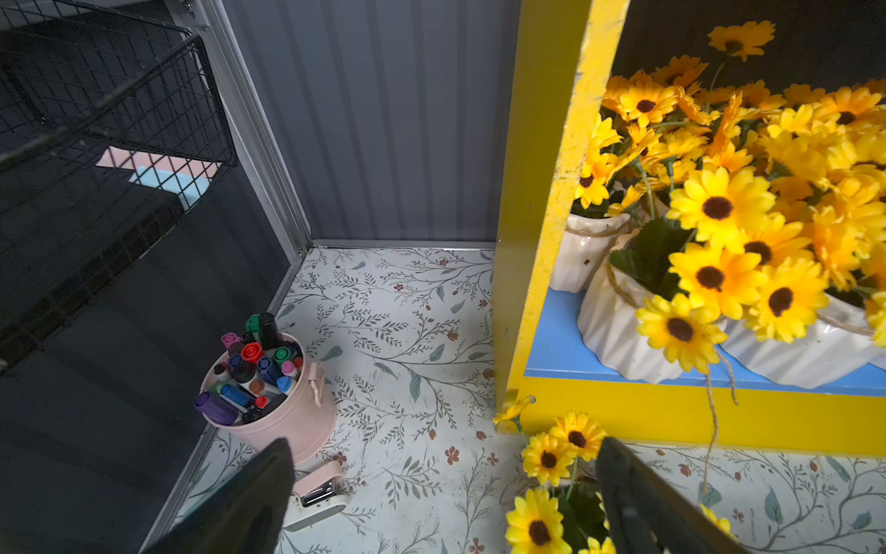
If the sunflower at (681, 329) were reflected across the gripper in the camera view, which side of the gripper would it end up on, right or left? left
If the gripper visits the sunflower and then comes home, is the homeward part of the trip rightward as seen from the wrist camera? no
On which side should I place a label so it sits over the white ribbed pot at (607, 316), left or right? right
